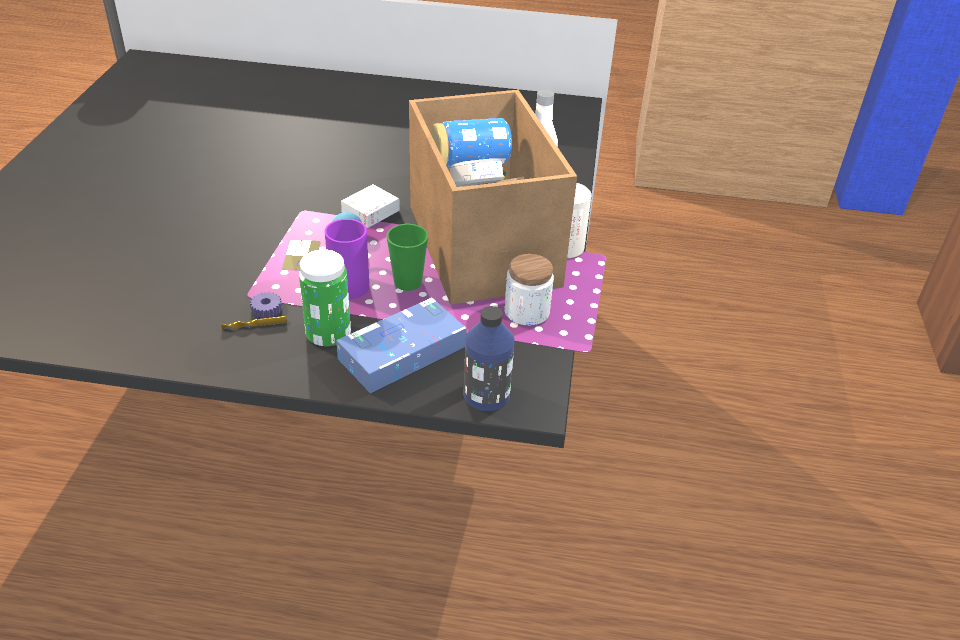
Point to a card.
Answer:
(297, 252)

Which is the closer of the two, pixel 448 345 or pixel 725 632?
pixel 448 345

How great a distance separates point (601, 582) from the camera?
1.837 meters

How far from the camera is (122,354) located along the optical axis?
4.586ft

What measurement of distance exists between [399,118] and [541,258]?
2.278 ft

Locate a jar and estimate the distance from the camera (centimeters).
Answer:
(473,140), 155.4 centimeters

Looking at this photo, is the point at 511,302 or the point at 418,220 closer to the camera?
the point at 511,302

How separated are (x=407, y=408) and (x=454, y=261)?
26.5 cm

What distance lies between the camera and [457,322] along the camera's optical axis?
1.421m

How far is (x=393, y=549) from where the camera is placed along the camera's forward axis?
73.97 inches

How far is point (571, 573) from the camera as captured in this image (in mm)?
1851

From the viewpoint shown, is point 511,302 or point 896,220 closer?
point 511,302

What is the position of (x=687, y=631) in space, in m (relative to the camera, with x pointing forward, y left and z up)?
(1.761, -0.399, -0.599)

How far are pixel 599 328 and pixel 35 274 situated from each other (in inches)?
54.93

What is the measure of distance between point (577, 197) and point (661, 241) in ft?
4.119

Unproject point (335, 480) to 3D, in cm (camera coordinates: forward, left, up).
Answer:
(201.0, 31.7, -35.2)

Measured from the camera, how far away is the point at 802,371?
7.664 feet

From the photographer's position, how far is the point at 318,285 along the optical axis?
4.414ft

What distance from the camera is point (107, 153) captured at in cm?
184.2
